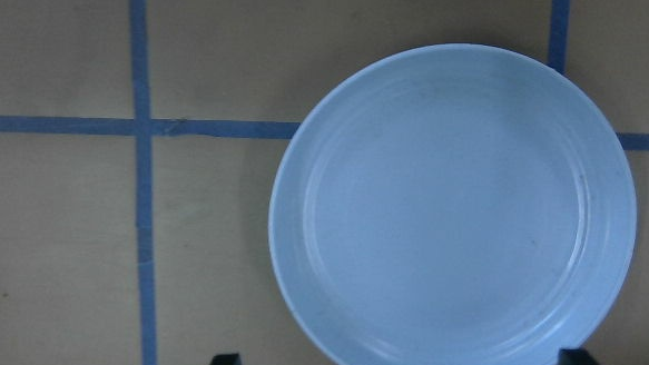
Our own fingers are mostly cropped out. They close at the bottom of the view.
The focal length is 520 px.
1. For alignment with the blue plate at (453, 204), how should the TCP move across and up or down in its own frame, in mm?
Right: 43 millimeters; up: 26 millimeters
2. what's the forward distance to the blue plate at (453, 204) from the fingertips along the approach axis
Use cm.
~14.6 centimeters
